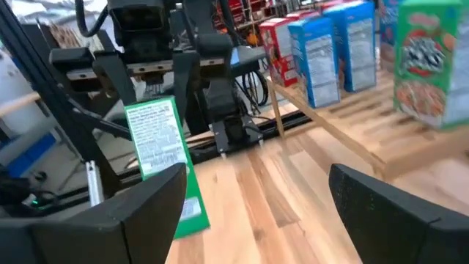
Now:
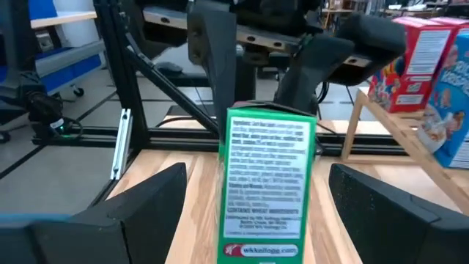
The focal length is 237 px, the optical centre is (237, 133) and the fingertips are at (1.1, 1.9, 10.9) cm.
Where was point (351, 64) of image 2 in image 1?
[213, 64]
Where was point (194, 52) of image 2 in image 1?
[109, 88]
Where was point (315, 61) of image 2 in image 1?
[180, 69]
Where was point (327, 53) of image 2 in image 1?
[185, 62]
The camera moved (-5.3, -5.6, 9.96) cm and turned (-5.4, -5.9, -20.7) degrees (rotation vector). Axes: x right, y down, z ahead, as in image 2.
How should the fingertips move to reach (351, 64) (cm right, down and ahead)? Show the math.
Same point in image 1: (213, 64)
Lens distortion: small
With the camera's turn undone = (213, 64) rotated by (5.4, 5.9, 20.7) degrees = (267, 40)
Shift in x = 267 - 351 = -84 px
Pixels from centre = 267 - 237 = 30 px
Depth = (focal length · move right - pixels from centre · move ahead) / shift = (237 · (-5.3) - 30 · 9.96) / (-84) = (-1256.1 - 298.8) / (-84) = -1554.9 / (-84) = 18.5 cm
Right of the camera = (x - centre x) · depth / focal length = (351 - 237) · 18.5 / 237 = 8.9 cm
Down from the camera = (y - centre y) · depth / focal length = (64 - 133) · 18.5 / 237 = -5.4 cm
Offset = (right, down, depth) - fingertips = (8.9, -5.4, 18.5) - (1.1, 1.9, 10.9) = (7.8, -7.3, 7.6) cm
If I closed now, would that point be between the fingertips? no
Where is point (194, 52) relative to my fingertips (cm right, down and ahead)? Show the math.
Same point in image 1: (109, 88)
Lens distortion: small
With the camera's turn undone = (109, 88) rotated by (5.4, 5.9, 20.7) degrees = (162, 29)
Shift in x = 162 - 194 = -32 px
Pixels from centre = 162 - 237 = -75 px
Depth = (focal length · move right - pixels from centre · move ahead) / shift = (237 · (-5.3) - (-75) · 9.96) / (-32) = (-1256.1 - (-747)) / (-32) = -509.1 / (-32) = 15.9 cm
Right of the camera = (x - centre x) · depth / focal length = (194 - 237) · 15.9 / 237 = -2.9 cm
Down from the camera = (y - centre y) · depth / focal length = (52 - 133) · 15.9 / 237 = -5.4 cm
Offset = (right, down, depth) - fingertips = (-2.9, -5.4, 15.9) - (1.1, 1.9, 10.9) = (-4.0, -7.3, 5.0) cm
If I closed now, would that point be between the fingertips? no
